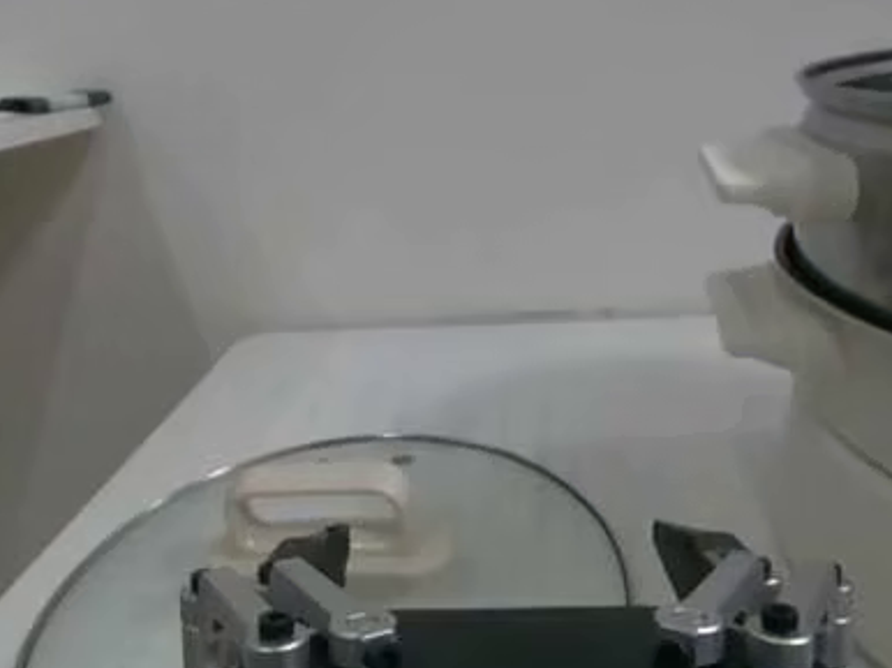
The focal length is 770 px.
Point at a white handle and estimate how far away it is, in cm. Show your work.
Pixel: (777, 172)
Edge pixels: (708, 174), (856, 174)
Size in the image = 856 - 708 = 148 px
Physical size ≈ 4.9 cm
Depth = focal length × physical size / size in the image = 770 × 4.9 / 148 = 25.5 cm
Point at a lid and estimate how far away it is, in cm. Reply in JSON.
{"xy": [516, 532], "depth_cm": 40.5}
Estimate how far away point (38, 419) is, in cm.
77.5
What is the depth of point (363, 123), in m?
0.62
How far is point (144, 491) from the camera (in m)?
0.48
